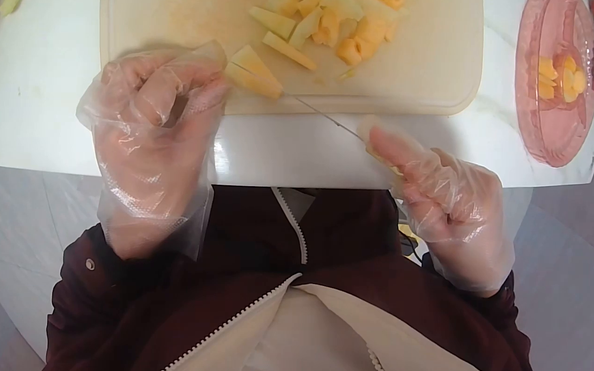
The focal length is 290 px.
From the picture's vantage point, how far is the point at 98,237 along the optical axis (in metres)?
0.200

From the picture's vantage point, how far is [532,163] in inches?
11.98

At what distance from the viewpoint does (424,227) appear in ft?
0.579

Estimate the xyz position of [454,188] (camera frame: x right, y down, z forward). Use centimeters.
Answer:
(9.7, 0.4, 15.8)

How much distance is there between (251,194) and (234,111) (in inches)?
4.53

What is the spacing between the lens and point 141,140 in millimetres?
138

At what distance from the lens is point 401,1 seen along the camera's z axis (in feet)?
0.577

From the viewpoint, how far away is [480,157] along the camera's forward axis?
0.271 m

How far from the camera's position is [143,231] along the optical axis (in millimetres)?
184

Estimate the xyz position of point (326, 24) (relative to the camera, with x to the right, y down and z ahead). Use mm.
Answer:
(22, -110, 174)

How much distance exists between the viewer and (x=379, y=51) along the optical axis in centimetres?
19.9

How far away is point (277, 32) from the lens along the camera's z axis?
0.584 feet

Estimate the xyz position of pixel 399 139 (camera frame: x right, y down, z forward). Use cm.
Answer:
(6.3, -2.7, 16.6)
